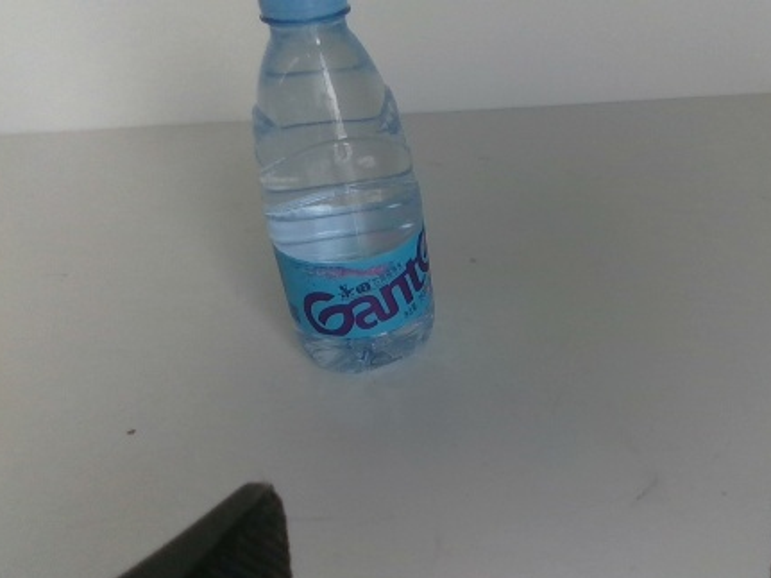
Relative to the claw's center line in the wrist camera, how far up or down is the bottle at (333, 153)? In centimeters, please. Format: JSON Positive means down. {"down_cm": -2.6}
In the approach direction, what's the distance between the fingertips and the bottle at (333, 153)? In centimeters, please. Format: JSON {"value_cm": 21.6}
